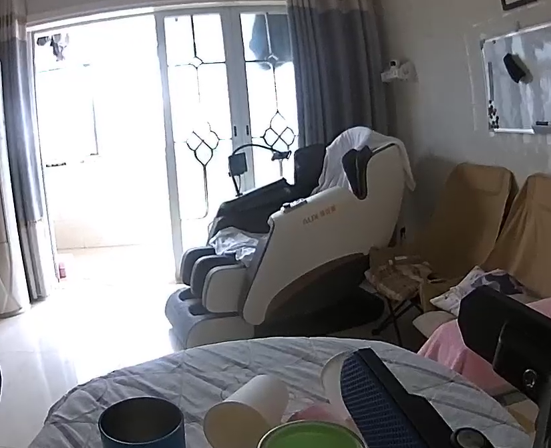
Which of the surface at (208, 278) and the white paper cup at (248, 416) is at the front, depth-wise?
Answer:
the white paper cup at (248, 416)
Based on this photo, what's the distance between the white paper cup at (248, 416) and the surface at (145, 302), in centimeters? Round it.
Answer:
about 235 centimeters
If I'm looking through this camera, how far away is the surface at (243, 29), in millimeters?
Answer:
about 2810 millimeters
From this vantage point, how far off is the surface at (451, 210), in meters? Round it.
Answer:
about 2.03 meters
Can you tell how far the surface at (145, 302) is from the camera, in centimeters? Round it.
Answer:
about 253 centimeters
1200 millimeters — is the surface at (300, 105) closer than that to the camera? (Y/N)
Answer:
N
